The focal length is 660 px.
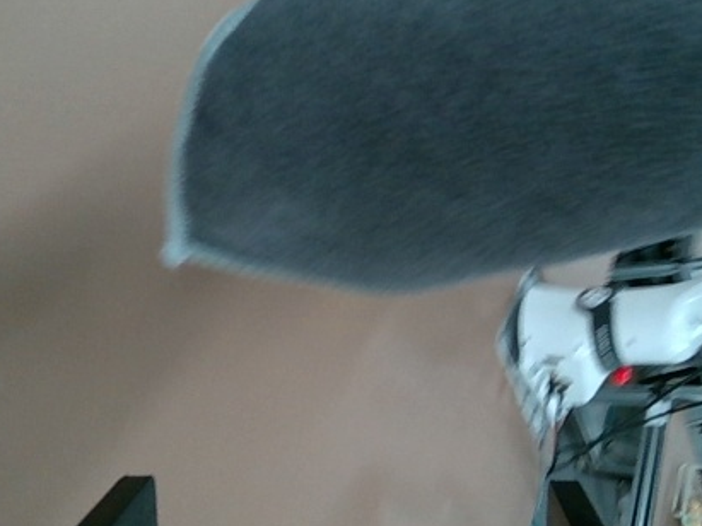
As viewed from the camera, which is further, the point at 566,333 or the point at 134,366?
the point at 566,333

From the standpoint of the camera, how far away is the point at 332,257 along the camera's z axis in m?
0.216

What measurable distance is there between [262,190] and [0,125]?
30.3 centimetres

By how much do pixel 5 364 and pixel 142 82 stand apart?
0.232m

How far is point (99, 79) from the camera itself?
49.4 cm

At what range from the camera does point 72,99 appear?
1.560 ft

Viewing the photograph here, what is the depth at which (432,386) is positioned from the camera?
82.1 centimetres

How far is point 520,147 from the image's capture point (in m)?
0.189

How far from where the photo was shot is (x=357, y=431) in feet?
2.274

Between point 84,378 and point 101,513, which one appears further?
point 84,378

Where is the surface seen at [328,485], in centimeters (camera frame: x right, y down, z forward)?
(-2.0, 21.5, 64.8)

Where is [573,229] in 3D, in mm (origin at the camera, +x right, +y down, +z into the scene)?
(68, -10, 199)

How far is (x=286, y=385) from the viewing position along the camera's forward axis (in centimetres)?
61.7

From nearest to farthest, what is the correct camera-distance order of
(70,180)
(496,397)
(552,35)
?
(552,35), (70,180), (496,397)

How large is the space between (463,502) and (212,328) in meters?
0.468

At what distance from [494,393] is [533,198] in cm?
80.3

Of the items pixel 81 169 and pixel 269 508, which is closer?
pixel 81 169

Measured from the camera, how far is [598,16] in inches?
7.08

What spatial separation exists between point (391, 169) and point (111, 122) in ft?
1.193

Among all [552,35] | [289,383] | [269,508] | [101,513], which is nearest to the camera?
[101,513]

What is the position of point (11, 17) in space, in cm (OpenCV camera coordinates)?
(-22.4, -16.3, 44.7)

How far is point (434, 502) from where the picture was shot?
0.795 meters

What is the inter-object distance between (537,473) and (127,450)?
751 millimetres
